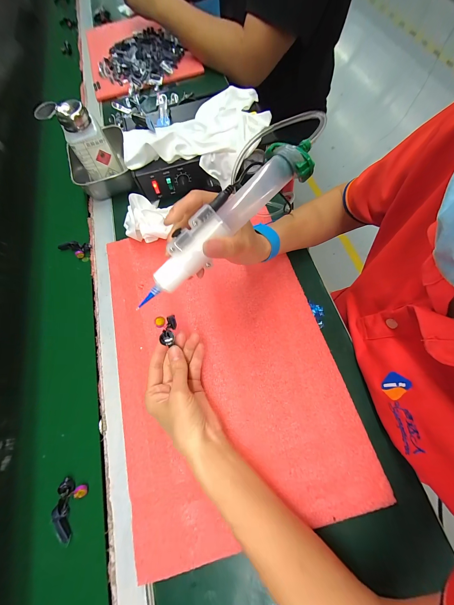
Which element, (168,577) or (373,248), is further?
(373,248)

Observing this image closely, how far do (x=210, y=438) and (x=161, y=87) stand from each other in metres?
0.695

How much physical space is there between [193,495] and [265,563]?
8.7 centimetres

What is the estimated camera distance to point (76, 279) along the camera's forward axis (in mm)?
359

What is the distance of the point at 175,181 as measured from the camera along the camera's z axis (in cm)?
36.8

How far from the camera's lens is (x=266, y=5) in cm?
53.2

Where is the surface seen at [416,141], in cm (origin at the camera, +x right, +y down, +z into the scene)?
(19.3, -16.4, 22.6)

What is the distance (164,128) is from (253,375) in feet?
1.377

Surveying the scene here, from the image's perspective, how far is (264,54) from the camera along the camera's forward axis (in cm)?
48.9

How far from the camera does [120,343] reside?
0.990 ft

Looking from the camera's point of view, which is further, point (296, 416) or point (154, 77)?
point (154, 77)

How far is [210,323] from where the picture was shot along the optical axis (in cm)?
30.4

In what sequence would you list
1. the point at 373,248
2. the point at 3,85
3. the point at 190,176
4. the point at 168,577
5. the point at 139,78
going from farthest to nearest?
the point at 3,85 > the point at 139,78 > the point at 190,176 > the point at 373,248 > the point at 168,577

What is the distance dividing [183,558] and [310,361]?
24.1cm

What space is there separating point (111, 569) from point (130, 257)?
14.43 inches

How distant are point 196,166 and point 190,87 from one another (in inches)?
13.20

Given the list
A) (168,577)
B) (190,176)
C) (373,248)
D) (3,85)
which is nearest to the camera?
(168,577)

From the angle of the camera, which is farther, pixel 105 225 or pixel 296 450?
pixel 105 225

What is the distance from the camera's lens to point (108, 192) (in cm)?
39.9

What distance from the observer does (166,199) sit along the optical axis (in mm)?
397

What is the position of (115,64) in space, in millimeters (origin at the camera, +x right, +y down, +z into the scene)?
(-261, -559, 520)

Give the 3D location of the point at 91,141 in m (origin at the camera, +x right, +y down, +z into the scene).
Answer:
(-0.197, -0.234, 0.322)

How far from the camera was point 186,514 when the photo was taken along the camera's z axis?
0.761 ft
